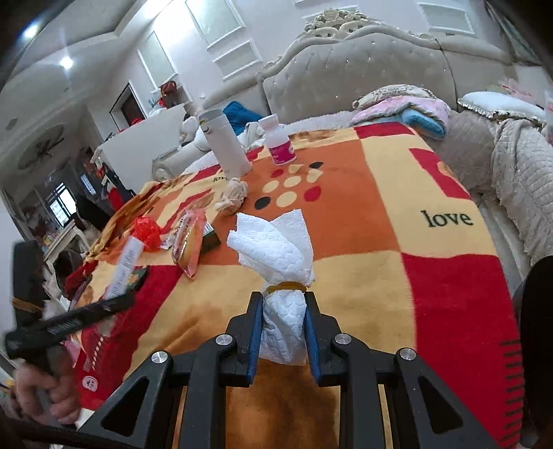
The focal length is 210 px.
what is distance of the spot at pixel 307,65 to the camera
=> roughly 110.2 cm
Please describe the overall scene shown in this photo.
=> A bed with a tufted, pale upholstered headboard is covered by a blanket patterned in red, orange and cream. Various small items, including crumpled white material, wrappers and bottle-like containers, are scattered on it. Dark gripper jaws extend into the foreground, and a hand is visible near a second dark device at the left edge.
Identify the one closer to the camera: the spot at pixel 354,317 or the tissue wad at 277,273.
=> the tissue wad at 277,273
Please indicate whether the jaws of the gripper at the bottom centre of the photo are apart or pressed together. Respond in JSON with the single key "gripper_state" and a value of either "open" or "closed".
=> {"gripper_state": "open"}
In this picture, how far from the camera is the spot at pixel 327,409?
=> roughly 9.4 cm
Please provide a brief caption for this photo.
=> Robot gripper over a cluttered patterned blanket
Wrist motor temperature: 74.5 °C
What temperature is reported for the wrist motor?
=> The wrist motor temperature is reported as 74.5 °C.
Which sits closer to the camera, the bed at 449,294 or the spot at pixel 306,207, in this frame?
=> the bed at 449,294
